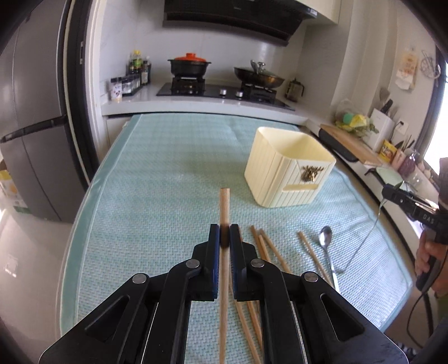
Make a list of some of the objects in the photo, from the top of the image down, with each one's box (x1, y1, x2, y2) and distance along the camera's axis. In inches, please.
1. black pot: [168, 59, 211, 78], 29.3 in
2. black wok: [234, 61, 284, 89], 30.9 in
3. spice jar: [122, 75, 133, 95], 24.6 in
4. spice jar: [109, 77, 122, 101], 22.5 in
5. black gas stove: [157, 78, 294, 111], 31.3 in
6. glass kettle: [285, 78, 305, 102], 43.2 in
7. wooden cutting board: [320, 124, 384, 166], 21.2 in
8. cream plastic container: [244, 127, 336, 207], 11.0 in
9. metal spoon: [319, 226, 340, 293], 11.4 in

